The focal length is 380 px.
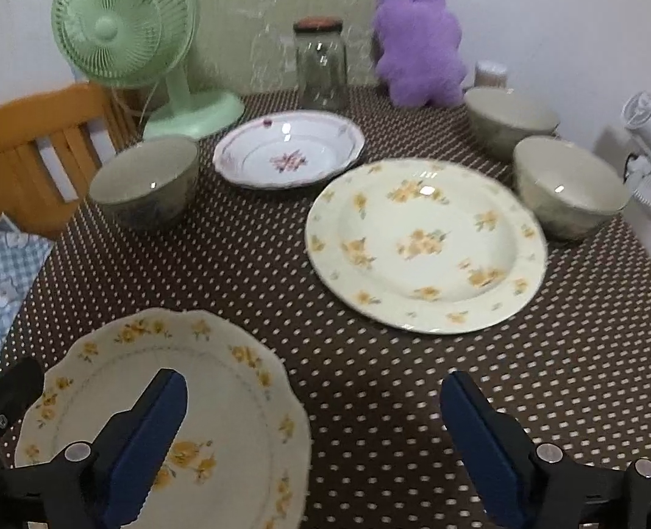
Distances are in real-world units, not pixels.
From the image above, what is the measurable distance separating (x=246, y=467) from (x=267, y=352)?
74mm

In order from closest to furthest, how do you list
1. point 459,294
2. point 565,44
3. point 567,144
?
point 459,294 → point 567,144 → point 565,44

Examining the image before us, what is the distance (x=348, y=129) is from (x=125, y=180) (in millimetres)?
267

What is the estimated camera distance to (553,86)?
59.3 centimetres

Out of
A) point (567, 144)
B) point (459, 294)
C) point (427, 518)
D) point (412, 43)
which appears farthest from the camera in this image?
point (412, 43)

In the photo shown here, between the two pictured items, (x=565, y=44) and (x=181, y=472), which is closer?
(x=181, y=472)

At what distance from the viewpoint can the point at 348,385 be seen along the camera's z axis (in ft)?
0.815

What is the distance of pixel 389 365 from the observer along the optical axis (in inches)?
10.09

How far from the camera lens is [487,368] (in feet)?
0.809

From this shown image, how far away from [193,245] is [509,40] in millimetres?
636

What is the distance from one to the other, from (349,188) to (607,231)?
0.975 ft

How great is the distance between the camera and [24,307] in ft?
1.021

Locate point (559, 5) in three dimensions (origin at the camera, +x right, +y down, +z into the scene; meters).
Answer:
(0.434, -0.477, 0.465)

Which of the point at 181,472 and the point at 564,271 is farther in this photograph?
the point at 564,271

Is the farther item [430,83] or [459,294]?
[430,83]

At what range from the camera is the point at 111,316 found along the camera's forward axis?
11.79 inches

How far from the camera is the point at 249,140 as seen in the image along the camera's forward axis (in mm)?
452

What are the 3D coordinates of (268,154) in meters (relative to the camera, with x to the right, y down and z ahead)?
(-0.070, -0.136, 0.447)

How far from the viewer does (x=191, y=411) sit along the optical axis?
23.1 cm

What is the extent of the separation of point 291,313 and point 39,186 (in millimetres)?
808

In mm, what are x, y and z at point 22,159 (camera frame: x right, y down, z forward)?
(-698, -250, 635)

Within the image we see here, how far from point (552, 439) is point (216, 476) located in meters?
0.225

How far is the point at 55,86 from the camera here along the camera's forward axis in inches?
21.68
